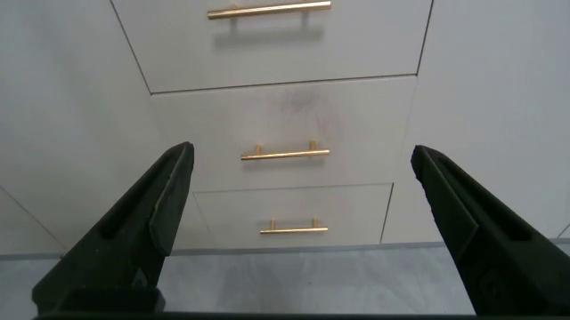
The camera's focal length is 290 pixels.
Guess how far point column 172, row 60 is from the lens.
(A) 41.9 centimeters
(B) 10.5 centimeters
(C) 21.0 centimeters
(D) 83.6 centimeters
(A) 41.9 centimeters
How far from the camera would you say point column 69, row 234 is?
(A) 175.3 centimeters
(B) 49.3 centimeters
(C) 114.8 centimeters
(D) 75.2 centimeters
(D) 75.2 centimeters
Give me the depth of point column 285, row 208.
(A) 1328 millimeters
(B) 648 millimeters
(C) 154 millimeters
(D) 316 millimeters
(B) 648 millimeters
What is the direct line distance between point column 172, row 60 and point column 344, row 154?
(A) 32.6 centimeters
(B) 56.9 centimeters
(A) 32.6 centimeters
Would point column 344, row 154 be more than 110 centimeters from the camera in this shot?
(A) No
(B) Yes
(A) No
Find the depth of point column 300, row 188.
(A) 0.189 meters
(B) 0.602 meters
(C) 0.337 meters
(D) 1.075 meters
(B) 0.602 meters
